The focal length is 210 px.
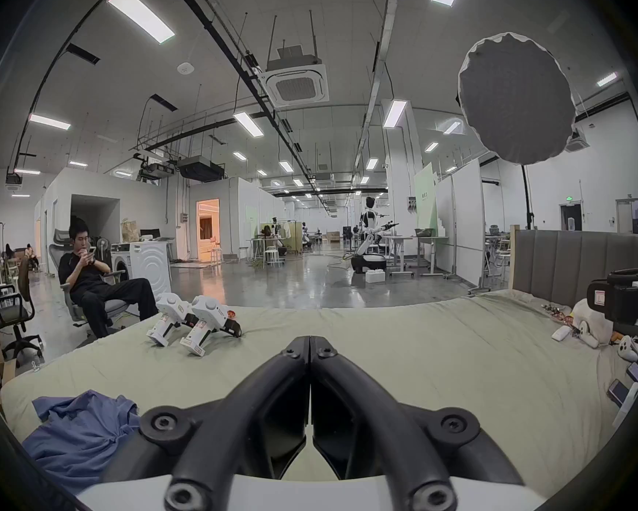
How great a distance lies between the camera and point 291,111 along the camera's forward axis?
18.148 ft

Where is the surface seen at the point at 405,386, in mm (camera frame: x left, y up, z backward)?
(-206, -311, -405)

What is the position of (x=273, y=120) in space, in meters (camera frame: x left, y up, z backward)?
(1.031, 3.133, -4.072)

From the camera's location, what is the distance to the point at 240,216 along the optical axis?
21.534 ft

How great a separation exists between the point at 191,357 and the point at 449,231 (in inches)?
155.16

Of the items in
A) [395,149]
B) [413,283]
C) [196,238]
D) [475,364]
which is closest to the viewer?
[475,364]

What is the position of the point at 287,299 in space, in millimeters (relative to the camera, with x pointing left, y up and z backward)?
(428, -611, -2816)

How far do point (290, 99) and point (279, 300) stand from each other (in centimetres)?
332.5

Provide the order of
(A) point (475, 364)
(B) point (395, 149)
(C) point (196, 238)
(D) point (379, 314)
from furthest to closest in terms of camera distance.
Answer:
(C) point (196, 238) → (B) point (395, 149) → (D) point (379, 314) → (A) point (475, 364)

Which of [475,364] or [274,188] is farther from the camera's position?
[274,188]

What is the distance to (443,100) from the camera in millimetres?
4340

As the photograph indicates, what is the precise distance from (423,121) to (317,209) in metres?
4.865

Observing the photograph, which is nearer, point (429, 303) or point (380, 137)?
point (429, 303)

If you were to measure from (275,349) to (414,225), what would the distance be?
222.52 inches

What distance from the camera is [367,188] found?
7.000 m

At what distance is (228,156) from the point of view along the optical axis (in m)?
6.639

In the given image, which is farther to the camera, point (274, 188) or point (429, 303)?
point (274, 188)

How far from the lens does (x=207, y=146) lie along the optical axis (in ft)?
19.249

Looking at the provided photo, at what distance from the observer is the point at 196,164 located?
5.381 metres

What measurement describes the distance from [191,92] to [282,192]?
4683 millimetres

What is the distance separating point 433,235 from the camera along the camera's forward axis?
134.08 inches

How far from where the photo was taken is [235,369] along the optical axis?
49.2cm

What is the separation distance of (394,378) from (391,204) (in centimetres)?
574.9
